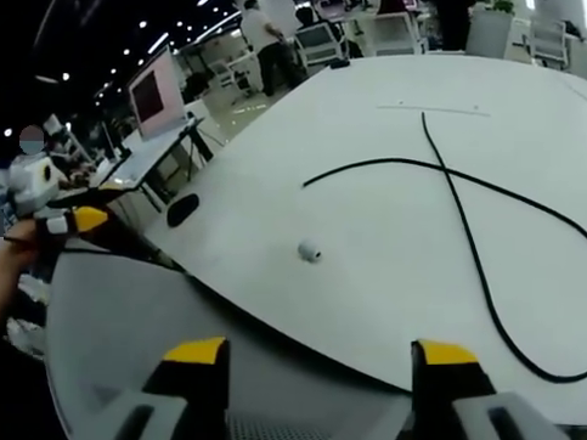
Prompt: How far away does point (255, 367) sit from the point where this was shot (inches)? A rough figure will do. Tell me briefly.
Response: The distance from the camera to point (255, 367) is 11 in.

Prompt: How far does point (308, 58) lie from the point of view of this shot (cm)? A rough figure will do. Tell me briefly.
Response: Point (308, 58) is at a depth of 276 cm.

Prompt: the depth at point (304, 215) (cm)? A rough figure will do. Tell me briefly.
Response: Point (304, 215) has a depth from the camera of 42 cm.

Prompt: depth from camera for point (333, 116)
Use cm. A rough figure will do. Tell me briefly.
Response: The depth of point (333, 116) is 65 cm.

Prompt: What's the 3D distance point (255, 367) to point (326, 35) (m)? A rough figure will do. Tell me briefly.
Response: The real-world distance between point (255, 367) and point (326, 35) is approximately 3.13 m.

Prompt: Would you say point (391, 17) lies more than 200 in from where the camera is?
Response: no

